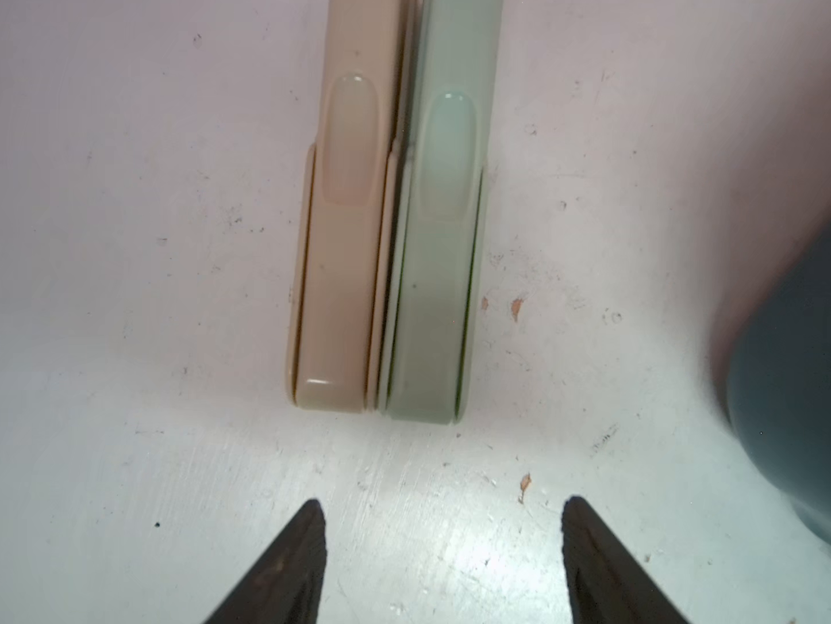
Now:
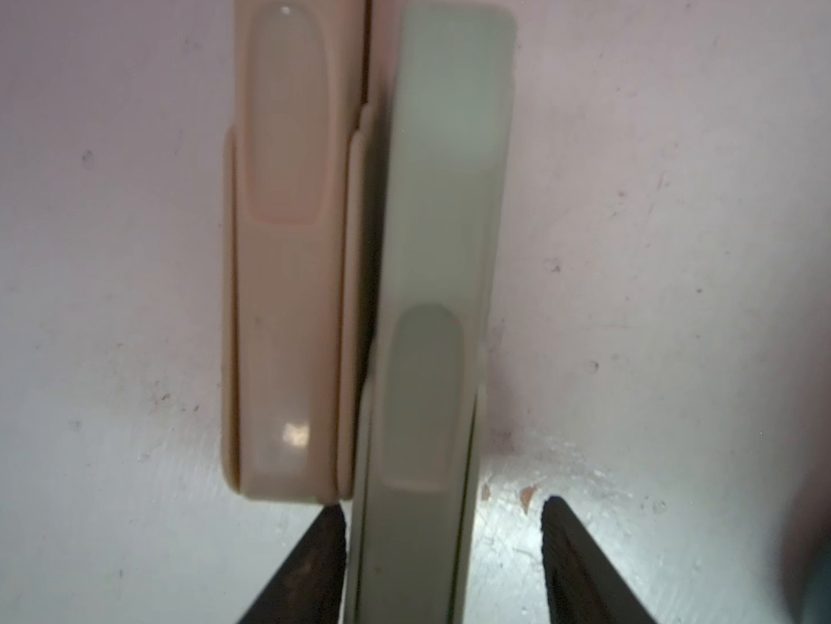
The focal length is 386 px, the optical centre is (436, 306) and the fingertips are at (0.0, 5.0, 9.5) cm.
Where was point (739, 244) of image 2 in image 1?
[659, 119]
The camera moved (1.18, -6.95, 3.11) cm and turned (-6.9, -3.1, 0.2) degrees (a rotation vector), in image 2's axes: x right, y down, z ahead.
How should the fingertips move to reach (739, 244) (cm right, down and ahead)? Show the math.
Match in image 1: (659, 119)
Lens distortion: small
Without the rotation = (659, 119) rotated by (6.9, 3.1, -0.2) degrees = (705, 49)
Shift in y = 49 - 244 = -195 px
Pixels from centre = 49 - 306 = -257 px
Depth = (focal length × move down - pixels from centre × move ahead) / shift = (386 × (-6.95) - (-257) × 3.11) / (-195) = (-2682.7 - (-799.27)) / (-195) = -1883.43 / (-195) = 9.7 cm
Right of the camera = (x - centre x) × depth / focal length = (739 - 436) × 9.7 / 386 = 7.6 cm
Down from the camera = (y - centre y) × depth / focal length = (244 - 306) × 9.7 / 386 = -1.6 cm
Offset = (right, down, depth) - fingertips = (7.6, -1.6, 9.7) - (0.0, 5.0, 9.5) = (7.6, -6.6, 0.2) cm
Between the fingers? no
